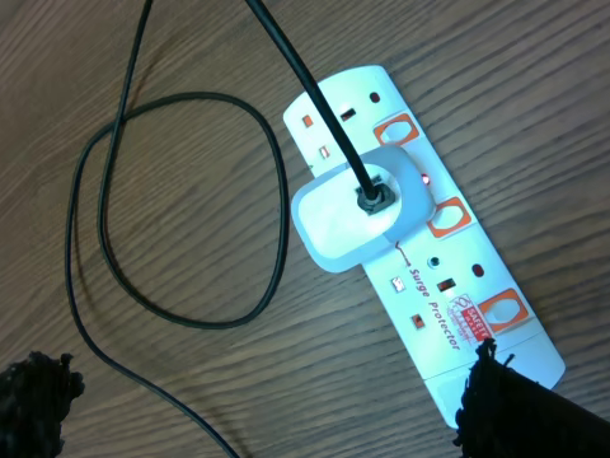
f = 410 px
Would moving the gripper 19 cm in its pointing direction leave it still before the power strip @ column 449, row 293?
Options: No | Yes

No

Exercise: find the lateral displacement from the fingertips to the power strip @ column 449, row 293.
Options: 9.4 cm to the left | 9.4 cm to the right

9.4 cm to the right

